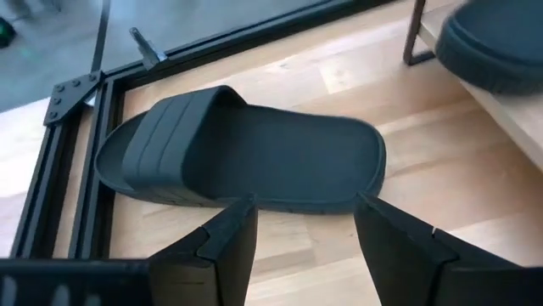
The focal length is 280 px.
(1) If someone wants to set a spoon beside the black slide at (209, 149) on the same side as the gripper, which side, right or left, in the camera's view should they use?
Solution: right
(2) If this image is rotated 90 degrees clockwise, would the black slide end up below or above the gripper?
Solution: above
